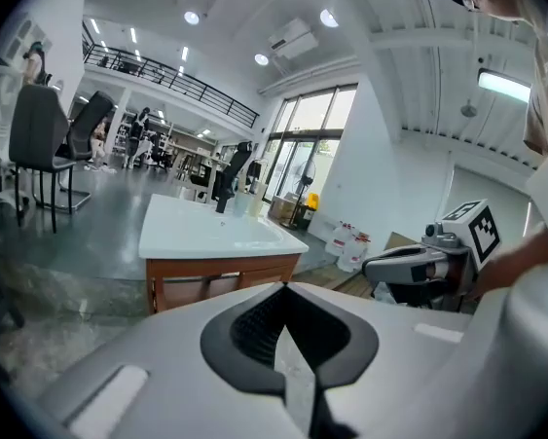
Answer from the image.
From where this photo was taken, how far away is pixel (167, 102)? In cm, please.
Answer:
352.2 cm.
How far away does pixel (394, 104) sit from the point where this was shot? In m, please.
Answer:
1.304 m.
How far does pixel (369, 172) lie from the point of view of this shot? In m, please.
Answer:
2.376 m.
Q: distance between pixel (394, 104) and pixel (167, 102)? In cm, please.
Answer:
616.6 cm.
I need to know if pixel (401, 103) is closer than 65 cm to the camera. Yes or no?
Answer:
No.
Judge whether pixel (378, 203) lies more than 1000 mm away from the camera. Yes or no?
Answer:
Yes.
